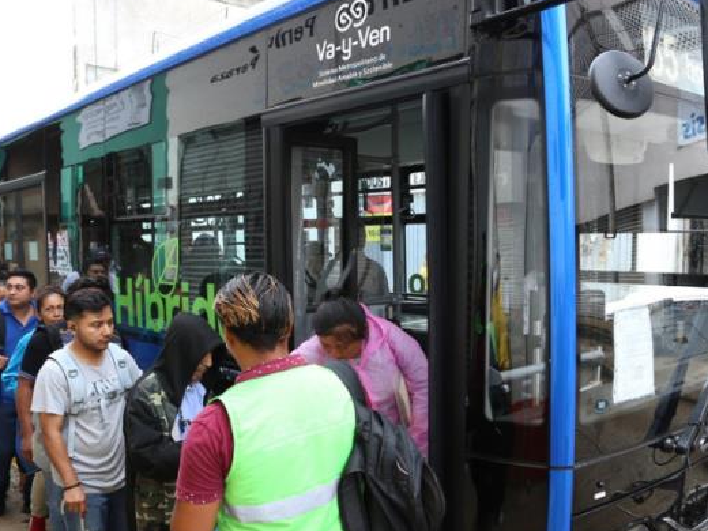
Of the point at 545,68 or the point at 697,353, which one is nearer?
the point at 545,68

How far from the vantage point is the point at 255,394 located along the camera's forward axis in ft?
6.03

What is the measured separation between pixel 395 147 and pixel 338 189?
20.3 inches

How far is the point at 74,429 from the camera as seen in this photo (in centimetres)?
308

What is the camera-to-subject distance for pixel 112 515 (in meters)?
3.32

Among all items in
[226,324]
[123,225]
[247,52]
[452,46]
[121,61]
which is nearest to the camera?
[226,324]

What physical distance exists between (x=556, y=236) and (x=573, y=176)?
0.21 meters

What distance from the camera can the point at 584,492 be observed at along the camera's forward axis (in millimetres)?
2268

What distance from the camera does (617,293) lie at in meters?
2.43

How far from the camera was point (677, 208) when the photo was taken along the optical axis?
271 cm

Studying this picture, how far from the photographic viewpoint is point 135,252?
436 cm

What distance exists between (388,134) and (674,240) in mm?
1844

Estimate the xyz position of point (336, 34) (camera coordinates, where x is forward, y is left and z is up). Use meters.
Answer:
(2.94, 0.07, 0.93)

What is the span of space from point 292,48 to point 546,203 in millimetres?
1500

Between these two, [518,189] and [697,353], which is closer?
[518,189]

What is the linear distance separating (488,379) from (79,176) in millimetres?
3751

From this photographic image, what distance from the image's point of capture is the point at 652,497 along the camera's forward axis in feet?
8.16

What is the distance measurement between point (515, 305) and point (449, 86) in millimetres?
766

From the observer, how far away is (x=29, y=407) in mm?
3696

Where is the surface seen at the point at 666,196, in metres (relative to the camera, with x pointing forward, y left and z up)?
(2.67, -1.17, 0.25)

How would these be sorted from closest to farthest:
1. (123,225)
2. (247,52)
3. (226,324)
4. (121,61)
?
(226,324), (247,52), (123,225), (121,61)

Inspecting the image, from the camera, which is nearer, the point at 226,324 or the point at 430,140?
the point at 226,324

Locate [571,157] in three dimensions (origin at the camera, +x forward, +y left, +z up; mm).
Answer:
(2250, -682, 338)
